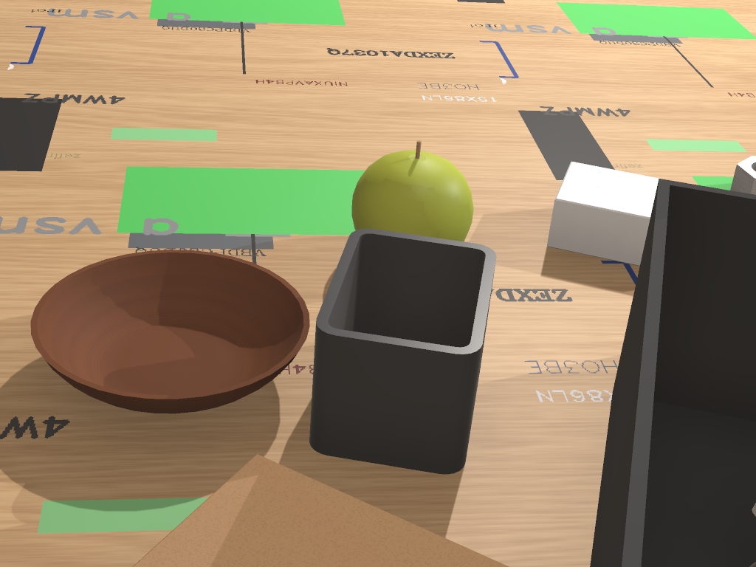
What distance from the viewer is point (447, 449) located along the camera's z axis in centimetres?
52.6

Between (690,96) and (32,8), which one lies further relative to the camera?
(32,8)

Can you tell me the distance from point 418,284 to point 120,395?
16.3cm

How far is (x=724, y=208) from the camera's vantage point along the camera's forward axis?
53.1 centimetres

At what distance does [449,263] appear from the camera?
587mm

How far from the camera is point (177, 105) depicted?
0.873 meters

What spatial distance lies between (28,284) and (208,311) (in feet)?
0.348

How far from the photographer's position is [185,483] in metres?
0.515

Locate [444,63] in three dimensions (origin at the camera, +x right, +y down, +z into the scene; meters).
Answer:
(0.055, -0.184, 0.990)

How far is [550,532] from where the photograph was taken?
1.657 ft

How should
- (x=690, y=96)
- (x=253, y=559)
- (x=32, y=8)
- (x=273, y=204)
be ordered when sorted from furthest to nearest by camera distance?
(x=32, y=8), (x=690, y=96), (x=273, y=204), (x=253, y=559)

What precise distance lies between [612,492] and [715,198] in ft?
0.542

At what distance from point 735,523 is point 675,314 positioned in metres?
0.103

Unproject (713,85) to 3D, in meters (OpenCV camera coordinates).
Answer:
(0.283, -0.167, 0.994)

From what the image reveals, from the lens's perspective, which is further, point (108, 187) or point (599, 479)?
point (108, 187)

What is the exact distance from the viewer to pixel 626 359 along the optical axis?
51.7 cm

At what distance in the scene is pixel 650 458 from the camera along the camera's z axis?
549 millimetres
